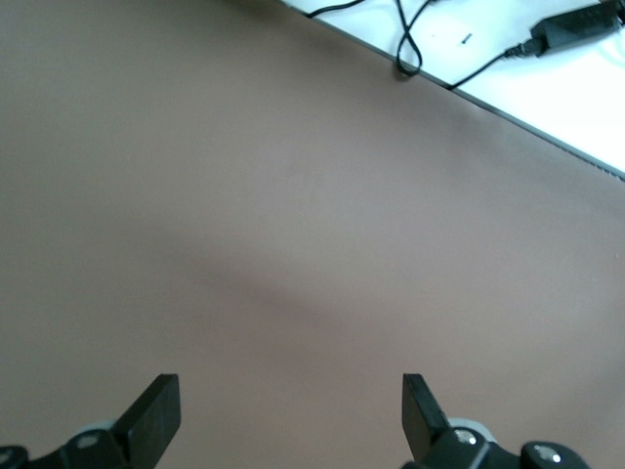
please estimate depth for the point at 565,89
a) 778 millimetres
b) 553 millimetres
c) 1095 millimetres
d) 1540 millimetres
b) 553 millimetres
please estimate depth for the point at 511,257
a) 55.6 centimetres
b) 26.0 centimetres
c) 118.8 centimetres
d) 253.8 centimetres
a) 55.6 centimetres
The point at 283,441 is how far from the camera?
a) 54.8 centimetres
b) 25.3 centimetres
a) 54.8 centimetres
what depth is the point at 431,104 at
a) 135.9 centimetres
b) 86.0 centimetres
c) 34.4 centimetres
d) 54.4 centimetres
d) 54.4 centimetres
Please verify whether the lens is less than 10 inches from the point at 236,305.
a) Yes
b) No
b) No
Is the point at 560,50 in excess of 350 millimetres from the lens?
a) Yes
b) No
a) Yes
